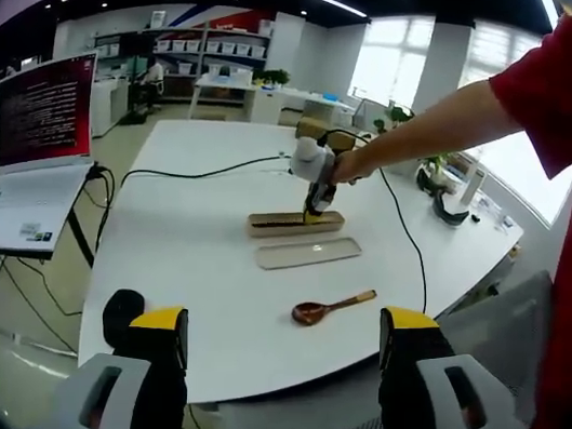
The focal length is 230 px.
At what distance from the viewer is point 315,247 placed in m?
0.489

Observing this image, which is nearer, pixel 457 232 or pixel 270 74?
pixel 457 232

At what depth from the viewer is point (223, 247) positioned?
1.429 ft

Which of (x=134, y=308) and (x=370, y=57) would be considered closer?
(x=134, y=308)

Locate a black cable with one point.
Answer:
(194, 175)

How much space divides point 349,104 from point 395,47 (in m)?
1.669

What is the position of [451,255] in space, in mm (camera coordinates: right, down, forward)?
(510, 132, 566)

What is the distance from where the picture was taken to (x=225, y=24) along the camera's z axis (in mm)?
4042

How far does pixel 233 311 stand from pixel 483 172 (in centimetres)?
141.1

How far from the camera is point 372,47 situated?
3534mm

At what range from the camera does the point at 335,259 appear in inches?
18.61

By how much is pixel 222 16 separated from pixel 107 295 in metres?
6.307

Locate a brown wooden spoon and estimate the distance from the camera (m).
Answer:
(329, 308), 0.362 m

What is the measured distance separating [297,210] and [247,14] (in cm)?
610.5

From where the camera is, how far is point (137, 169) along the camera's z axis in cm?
59.2

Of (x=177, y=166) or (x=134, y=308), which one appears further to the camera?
(x=177, y=166)

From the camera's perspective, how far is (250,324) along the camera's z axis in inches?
12.55

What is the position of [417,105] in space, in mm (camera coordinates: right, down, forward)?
(2005, -1658, 2778)

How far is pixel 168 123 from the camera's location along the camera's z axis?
972mm
